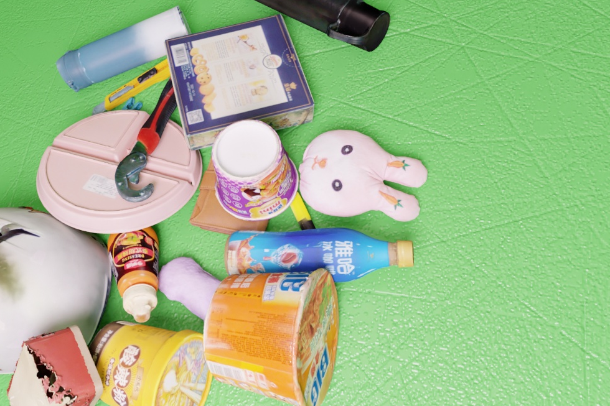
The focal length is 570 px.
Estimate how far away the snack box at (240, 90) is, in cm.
82.0
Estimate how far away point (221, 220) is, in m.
0.760
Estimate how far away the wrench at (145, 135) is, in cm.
80.8
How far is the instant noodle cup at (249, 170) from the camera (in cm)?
71.2
